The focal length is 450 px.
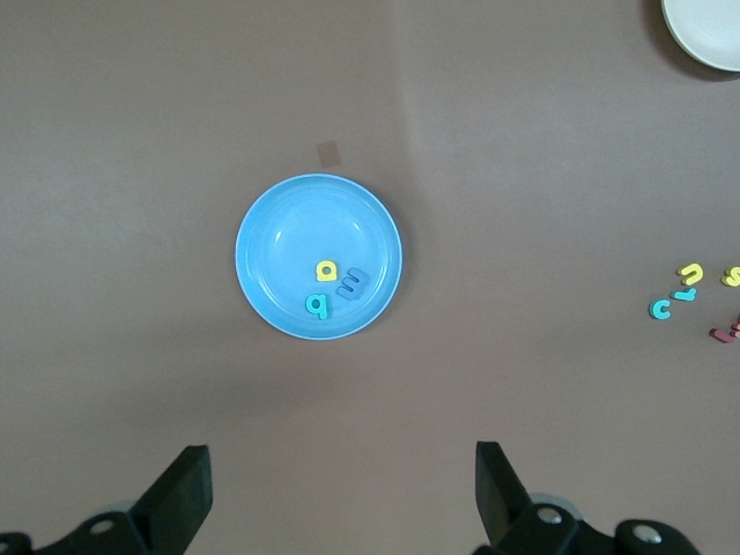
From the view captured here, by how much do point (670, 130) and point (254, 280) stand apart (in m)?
0.534

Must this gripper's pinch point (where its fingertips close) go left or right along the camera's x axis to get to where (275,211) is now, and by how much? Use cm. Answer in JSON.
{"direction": "left", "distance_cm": 10.7}

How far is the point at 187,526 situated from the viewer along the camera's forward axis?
0.433 feet

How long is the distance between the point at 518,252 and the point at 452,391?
19.6cm

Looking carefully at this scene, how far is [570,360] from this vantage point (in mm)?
574

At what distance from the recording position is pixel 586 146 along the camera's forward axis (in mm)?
539

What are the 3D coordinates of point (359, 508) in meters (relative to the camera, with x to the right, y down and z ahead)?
(-0.020, 0.304, 0.601)

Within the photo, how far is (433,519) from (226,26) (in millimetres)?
677

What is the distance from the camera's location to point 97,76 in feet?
1.732

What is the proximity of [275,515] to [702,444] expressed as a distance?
0.577 metres

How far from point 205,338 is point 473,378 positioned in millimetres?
347

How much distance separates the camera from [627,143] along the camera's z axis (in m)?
0.539

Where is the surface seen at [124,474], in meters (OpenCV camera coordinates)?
(-0.334, 0.257, 0.594)

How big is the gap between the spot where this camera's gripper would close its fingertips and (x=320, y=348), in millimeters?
412

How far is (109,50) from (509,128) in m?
0.484

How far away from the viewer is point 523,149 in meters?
0.540

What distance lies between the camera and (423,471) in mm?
594

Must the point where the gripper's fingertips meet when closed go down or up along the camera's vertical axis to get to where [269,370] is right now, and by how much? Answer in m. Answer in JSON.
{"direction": "down", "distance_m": 0.051}

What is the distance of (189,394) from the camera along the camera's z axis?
57.9 centimetres

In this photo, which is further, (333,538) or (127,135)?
(333,538)

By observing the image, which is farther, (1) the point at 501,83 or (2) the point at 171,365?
(2) the point at 171,365

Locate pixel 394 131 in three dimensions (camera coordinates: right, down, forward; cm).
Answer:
(2.5, -18.1, 53.7)

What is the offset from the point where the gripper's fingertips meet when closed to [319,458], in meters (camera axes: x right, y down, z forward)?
(-0.061, 0.171, 0.427)

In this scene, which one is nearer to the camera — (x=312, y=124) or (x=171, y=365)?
(x=312, y=124)

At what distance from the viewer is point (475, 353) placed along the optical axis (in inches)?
22.55
